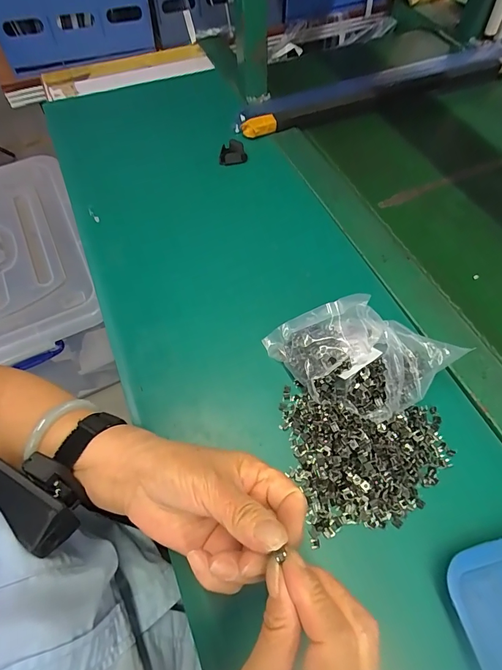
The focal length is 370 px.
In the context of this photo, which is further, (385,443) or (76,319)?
(76,319)

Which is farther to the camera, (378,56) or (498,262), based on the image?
(378,56)

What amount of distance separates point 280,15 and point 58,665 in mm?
1006

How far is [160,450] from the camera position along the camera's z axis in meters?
0.248

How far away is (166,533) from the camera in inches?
9.51

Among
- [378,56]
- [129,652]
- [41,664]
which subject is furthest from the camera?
[378,56]

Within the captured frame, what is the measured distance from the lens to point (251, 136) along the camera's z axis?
55.7 centimetres

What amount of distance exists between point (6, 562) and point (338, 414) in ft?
0.851

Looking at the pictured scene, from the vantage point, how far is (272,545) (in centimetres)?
19.6

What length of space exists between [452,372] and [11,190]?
3.729 ft

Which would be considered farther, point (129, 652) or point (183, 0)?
point (183, 0)

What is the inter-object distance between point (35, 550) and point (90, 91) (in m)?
0.728

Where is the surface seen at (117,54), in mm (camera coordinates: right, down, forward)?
(-243, -508, 676)

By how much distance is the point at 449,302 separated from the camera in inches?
16.48

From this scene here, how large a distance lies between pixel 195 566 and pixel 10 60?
2.772ft

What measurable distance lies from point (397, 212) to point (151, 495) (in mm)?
448

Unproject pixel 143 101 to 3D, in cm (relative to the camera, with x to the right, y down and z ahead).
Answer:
(-19.9, -43.3, 69.1)

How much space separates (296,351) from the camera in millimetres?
356

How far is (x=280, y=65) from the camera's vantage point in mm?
749

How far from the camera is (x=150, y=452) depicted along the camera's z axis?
24.9 centimetres

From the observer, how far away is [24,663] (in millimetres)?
189

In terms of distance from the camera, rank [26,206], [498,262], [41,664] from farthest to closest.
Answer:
[26,206]
[498,262]
[41,664]

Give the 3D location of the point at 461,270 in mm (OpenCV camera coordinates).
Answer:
(252, -77, 446)
